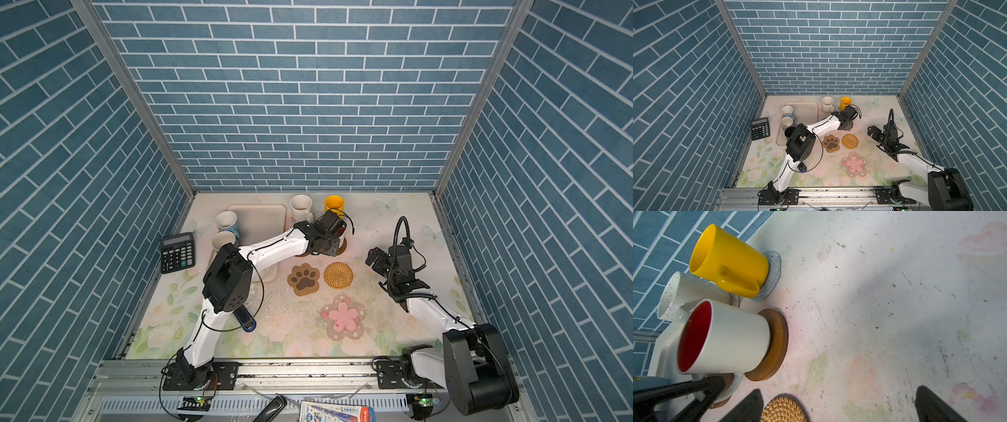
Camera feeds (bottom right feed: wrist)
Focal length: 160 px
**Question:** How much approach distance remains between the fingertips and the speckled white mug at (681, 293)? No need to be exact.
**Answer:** approximately 0.20 m

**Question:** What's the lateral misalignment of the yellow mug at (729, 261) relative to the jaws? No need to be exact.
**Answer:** left: 0.17 m

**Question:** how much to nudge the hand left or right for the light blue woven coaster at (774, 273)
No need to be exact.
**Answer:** left: 0.12 m

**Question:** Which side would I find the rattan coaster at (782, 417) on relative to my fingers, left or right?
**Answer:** left

